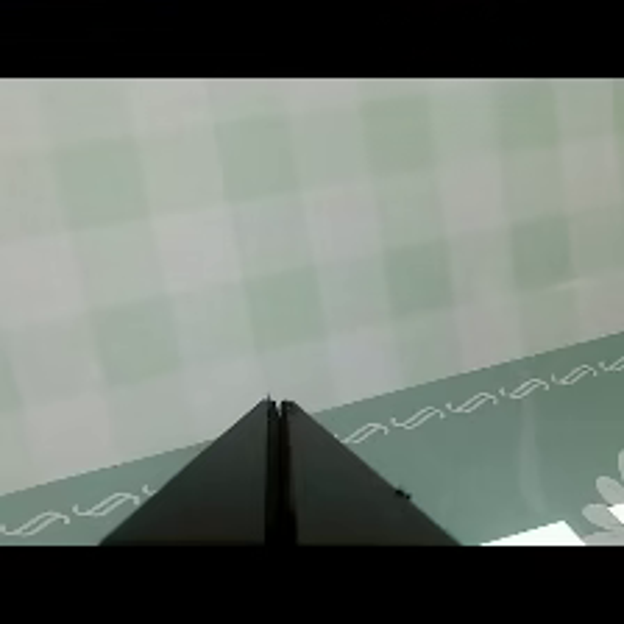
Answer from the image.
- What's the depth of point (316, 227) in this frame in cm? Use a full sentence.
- The camera depth at point (316, 227) is 35.0 centimetres.
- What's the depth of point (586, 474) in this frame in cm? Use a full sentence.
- The camera depth at point (586, 474) is 41.2 centimetres.
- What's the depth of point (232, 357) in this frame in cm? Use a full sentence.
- The camera depth at point (232, 357) is 34.5 centimetres.
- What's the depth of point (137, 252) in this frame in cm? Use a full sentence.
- The camera depth at point (137, 252) is 32.7 centimetres.
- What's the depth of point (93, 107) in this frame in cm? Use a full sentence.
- The camera depth at point (93, 107) is 31.5 centimetres.
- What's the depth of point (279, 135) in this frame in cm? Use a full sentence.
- The camera depth at point (279, 135) is 33.9 centimetres.
